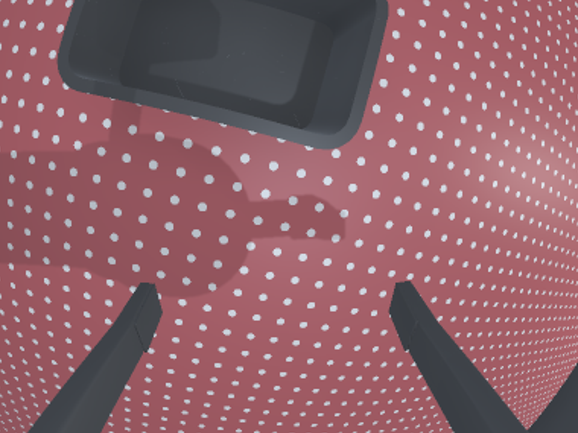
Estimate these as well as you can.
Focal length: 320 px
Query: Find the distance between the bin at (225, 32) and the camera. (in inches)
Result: 5.5
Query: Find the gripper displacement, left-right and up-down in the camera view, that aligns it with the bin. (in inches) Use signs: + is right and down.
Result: [-0.9, -4.1]
